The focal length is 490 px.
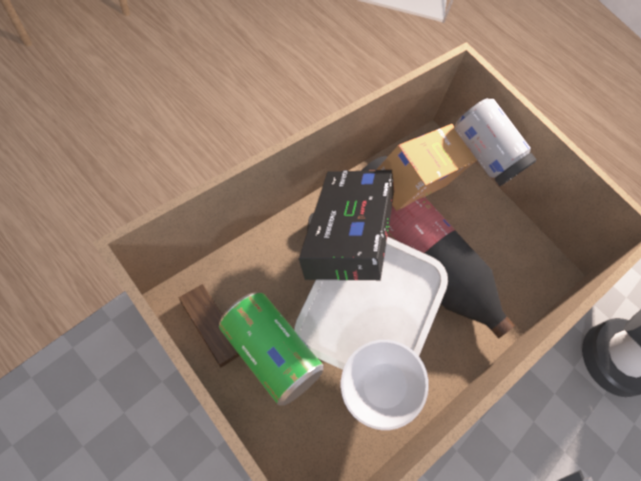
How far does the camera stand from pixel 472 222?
0.808 m

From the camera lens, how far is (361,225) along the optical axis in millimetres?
579

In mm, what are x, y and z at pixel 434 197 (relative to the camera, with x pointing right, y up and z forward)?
(193, 73, 822)

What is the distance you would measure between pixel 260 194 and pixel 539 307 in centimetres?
46.3

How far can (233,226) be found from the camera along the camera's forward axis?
71.4 centimetres

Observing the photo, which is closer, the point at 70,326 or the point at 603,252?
the point at 603,252

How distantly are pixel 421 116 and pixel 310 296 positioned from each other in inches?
16.11

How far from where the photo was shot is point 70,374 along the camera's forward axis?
0.649m

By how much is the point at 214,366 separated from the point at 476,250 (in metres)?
0.439

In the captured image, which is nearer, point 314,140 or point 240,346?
point 240,346

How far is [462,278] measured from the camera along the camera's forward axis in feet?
2.194

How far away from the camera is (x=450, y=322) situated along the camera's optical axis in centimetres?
72.8

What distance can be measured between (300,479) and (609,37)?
259.4 cm

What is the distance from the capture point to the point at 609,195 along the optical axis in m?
0.670

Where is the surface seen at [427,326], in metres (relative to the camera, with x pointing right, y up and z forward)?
(0.135, -0.108, 0.610)

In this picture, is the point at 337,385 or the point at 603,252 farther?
the point at 603,252

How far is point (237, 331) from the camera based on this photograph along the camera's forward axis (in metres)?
0.568
